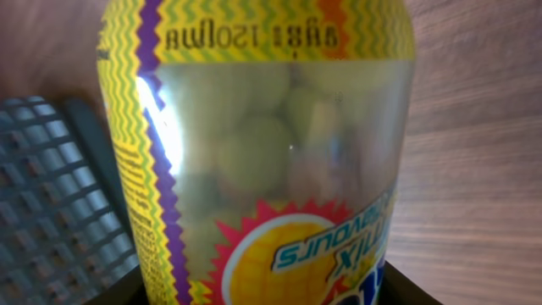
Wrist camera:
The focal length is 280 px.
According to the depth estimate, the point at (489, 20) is 0.127 m from the camera.
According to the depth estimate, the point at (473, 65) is 0.137 m from the camera.
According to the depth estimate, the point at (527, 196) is 0.146 m from the camera.
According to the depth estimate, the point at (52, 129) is 0.344 m from the camera.
